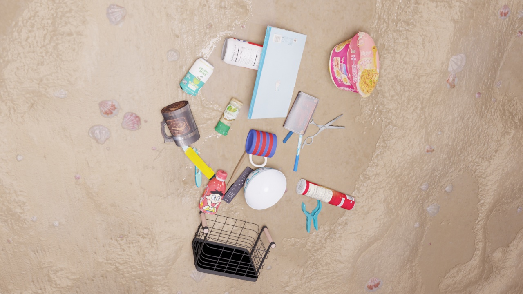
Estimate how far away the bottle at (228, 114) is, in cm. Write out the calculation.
Edges: (237, 100), (219, 133)
True span parallel to the image plane ≈ 11.3 cm
Span in pixels = √((237 - 219)² + (133 - 100)²) = 38 px
Focal length ≈ 370 px
Distance from the camera = focal length × true span / span in pixels = 370 × 11.3 / 38 = 110.0 cm
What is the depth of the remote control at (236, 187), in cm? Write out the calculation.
Edges: (251, 168), (224, 201)
True span parallel to the image plane ≈ 13.6 cm
Span in pixels = √((251 - 224)² + (201 - 168)²) = 43 px
Distance from the camera = focal length × true span / span in pixels = 370 × 13.6 / 43 = 117.0 cm
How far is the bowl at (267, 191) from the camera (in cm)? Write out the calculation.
Edges: (243, 187), (286, 187)
True span parallel to the image plane ≈ 13.6 cm
Span in pixels = 286 - 243 = 43 px
Distance from the camera = focal length × true span / span in pixels = 370 × 13.6 / 43 = 117.0 cm
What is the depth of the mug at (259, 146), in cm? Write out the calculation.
Edges: (258, 130), (258, 167)
True span parallel to the image plane ≈ 11.5 cm
Span in pixels = 167 - 130 = 37 px
Distance from the camera = focal length × true span / span in pixels = 370 × 11.5 / 37 = 115.0 cm
